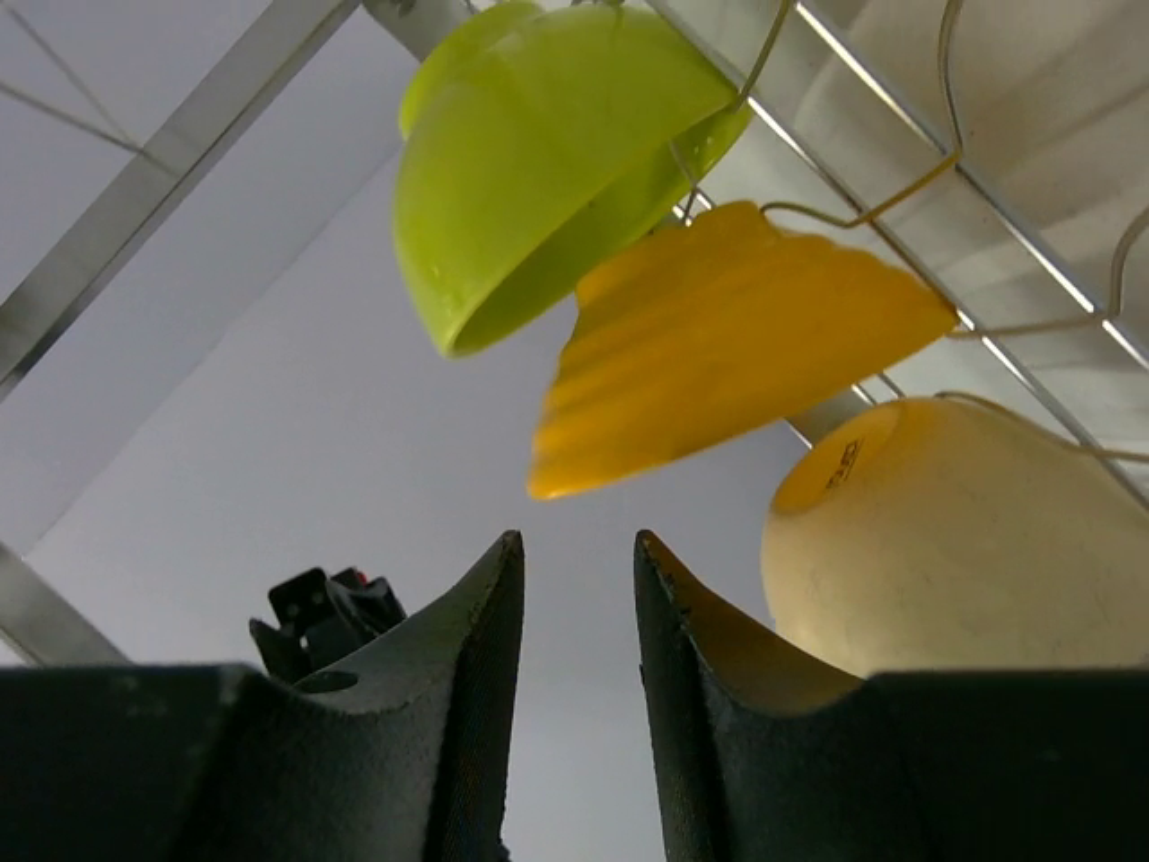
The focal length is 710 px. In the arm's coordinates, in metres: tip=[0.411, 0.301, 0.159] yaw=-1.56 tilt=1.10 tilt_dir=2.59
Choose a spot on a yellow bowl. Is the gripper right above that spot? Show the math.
Yellow bowl: pixel (719, 342)
Spot straight below the gripper: (1110, 34)
Error right in the picture ≈ -0.005 m
Error up in the picture ≈ -0.026 m
Picture right, in the arm's axes = (cos(yaw), sin(yaw)) = (cos(-1.56), sin(-1.56)) = (0.011, -1.000)
Picture up, in the arm's axes = (-sin(yaw), cos(yaw)) = (1.000, 0.011)
Move = error right × picture right + error up × picture up = -0.005 × (0.011, -1.000) + (-0.026) × (1.000, 0.011) = (-0.026, 0.005) m
New position = tip + move = (0.411, 0.301) + (-0.026, 0.005) = (0.385, 0.306) m
Distance to move = √((-0.026)² + 0.005²) = 0.026 m
Lined up (within 0.02 m)? 0.026 ≥ 0.02, so no
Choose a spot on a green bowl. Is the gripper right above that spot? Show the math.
Green bowl: pixel (539, 162)
Spot straight below the gripper: (1110, 34)
Error right in the picture ≈ -0.063 m
Error up in the picture ≈ -0.021 m
Picture right, in the arm's axes = (cos(yaw), sin(yaw)) = (cos(-1.56), sin(-1.56)) = (0.011, -1.000)
Picture up, in the arm's axes = (-sin(yaw), cos(yaw)) = (1.000, 0.011)
Move = error right × picture right + error up × picture up = -0.063 × (0.011, -1.000) + (-0.021) × (1.000, 0.011) = (-0.022, 0.063) m
New position = tip + move = (0.411, 0.301) + (-0.022, 0.063) = (0.389, 0.364) m
Distance to move = √((-0.022)² + 0.063²) = 0.067 m
Lined up (within 0.02 m)? 0.067 ≥ 0.02, so no
